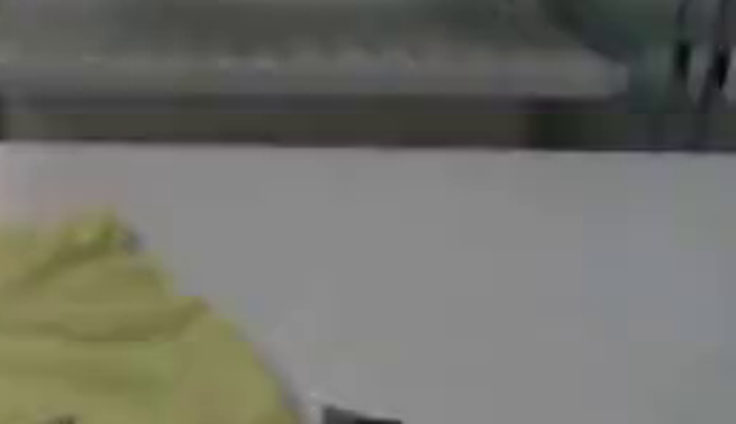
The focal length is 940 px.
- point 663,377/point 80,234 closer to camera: point 663,377
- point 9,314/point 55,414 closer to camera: point 55,414
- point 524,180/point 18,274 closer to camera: point 18,274
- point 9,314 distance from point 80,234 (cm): 7.8
